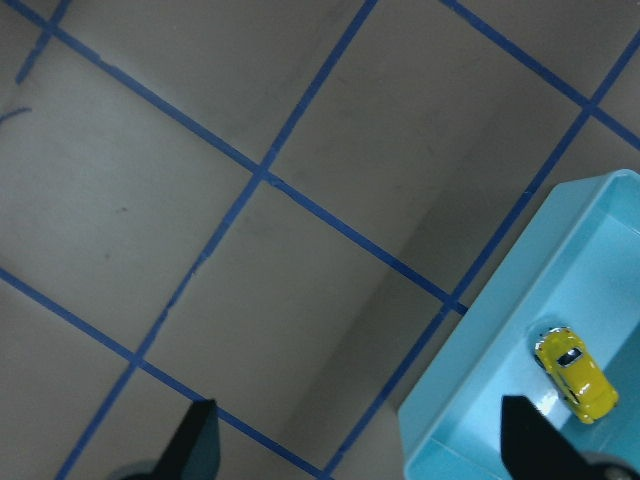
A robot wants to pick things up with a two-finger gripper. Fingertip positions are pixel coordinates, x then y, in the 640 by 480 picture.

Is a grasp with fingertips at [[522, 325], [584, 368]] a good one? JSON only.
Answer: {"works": false, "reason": "finger_hits_object"}

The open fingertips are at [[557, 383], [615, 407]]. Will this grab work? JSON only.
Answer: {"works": false, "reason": "finger_hits_object"}

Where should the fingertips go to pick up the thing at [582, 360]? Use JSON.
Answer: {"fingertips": [[545, 387], [595, 354]]}

